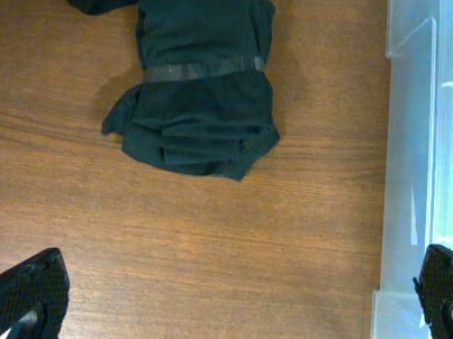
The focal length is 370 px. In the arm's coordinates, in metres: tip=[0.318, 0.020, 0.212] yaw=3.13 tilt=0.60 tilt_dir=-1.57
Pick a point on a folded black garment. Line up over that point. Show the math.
Folded black garment: at (201, 81)
Going straight down, the gripper lands at: (247, 214)
Error right in the image ~ -0.037 m
Error up in the image ~ 0.107 m
Image right, in the arm's axes = (cos(yaw), sin(yaw)) = (cos(3.13), sin(3.13)) = (-1.000, 0.012)
Image up, in the arm's axes = (-sin(yaw), cos(yaw)) = (-0.012, -1.000)
Move = error right * image right + error up * image up = -0.037 * (-1.000, 0.012) + 0.107 * (-0.012, -1.000) = (0.036, -0.107) m
New position = tip + move = (0.318, 0.020) + (0.036, -0.107) = (0.354, -0.087) m
Length of the move = sqrt(0.036**2 + (-0.107)**2) = 0.113 m
Lined up to begin with (within 0.02 m)? 0.113 >= 0.02, so no
